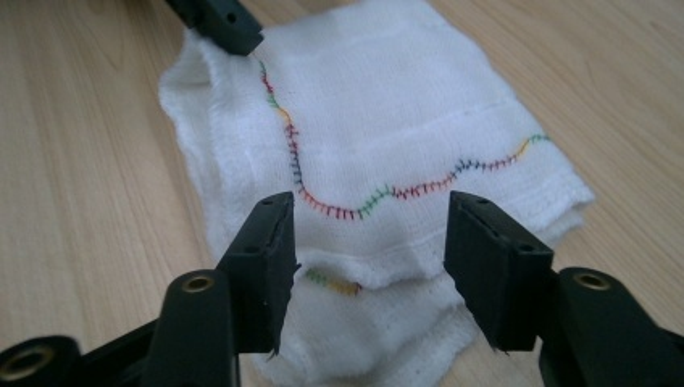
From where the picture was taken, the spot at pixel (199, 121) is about 0.144 m away.
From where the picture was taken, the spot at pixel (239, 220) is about 0.099 m away.
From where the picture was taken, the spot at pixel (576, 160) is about 0.166 m away.
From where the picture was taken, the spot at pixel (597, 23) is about 0.212 m away.
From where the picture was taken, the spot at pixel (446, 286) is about 0.125 m away.
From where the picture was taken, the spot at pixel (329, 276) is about 0.119 m away.
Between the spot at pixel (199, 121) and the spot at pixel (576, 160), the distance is 0.173 m.
